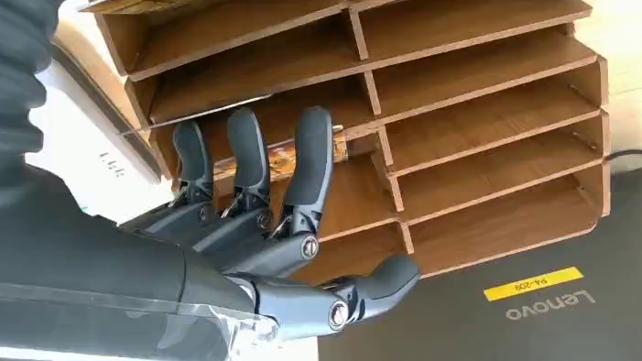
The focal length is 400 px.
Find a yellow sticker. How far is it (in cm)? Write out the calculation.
Location: (560, 277)
Edges: (485, 295), (578, 271)
Apparent size = sqrt((578 - 485)**2 + (295 - 271)**2) = 96 px
Physical size ~ 7.5 cm
Depth = focal length * physical size / apparent size = 400 * 7.5 / 96 = 31.2 cm
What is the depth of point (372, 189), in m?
0.218
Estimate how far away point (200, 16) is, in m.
0.200
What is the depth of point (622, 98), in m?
0.336
